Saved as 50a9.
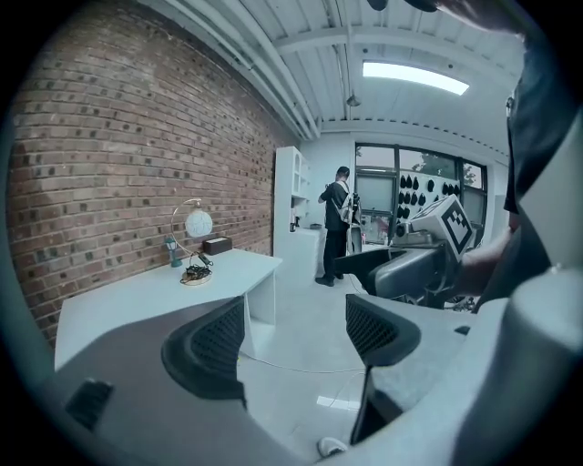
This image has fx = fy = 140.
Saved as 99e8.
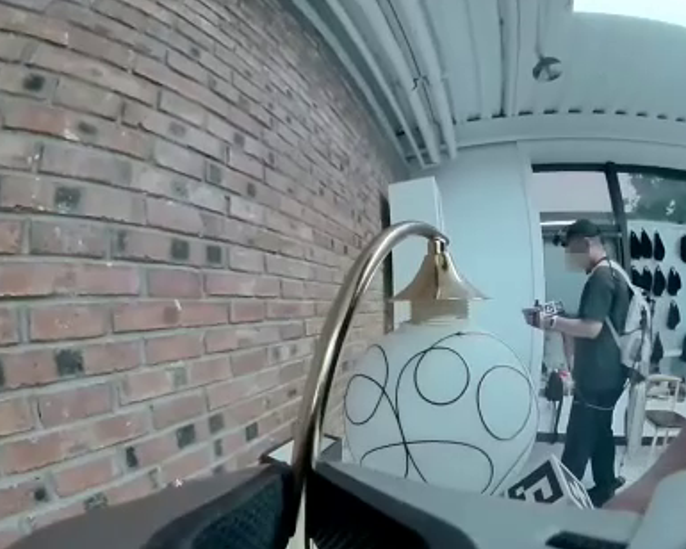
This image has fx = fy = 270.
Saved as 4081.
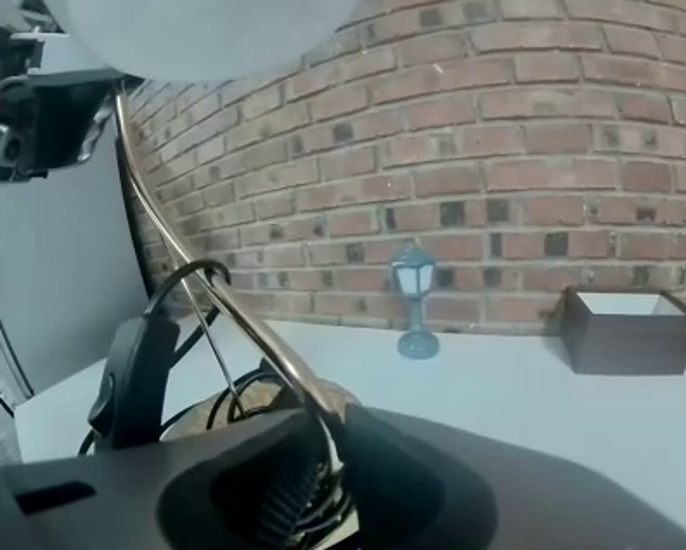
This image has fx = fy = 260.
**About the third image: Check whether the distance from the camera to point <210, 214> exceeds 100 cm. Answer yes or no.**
No.

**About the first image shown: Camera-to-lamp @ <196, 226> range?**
Approx. 55.5 cm.

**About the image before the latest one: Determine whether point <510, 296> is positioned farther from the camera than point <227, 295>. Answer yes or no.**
Yes.

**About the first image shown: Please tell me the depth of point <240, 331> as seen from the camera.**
Approx. 7.9 cm.

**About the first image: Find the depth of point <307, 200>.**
Approx. 258.6 cm.

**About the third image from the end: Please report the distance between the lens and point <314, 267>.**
Approx. 191.7 cm.

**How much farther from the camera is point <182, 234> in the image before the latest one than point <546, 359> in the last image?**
8.9 cm.

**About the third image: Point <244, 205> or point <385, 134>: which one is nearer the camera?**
Point <385, 134>.

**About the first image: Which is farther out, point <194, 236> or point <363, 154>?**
Point <363, 154>.

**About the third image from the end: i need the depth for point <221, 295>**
Approx. 52.8 cm.

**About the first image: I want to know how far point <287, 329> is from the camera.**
Approx. 109.9 cm.

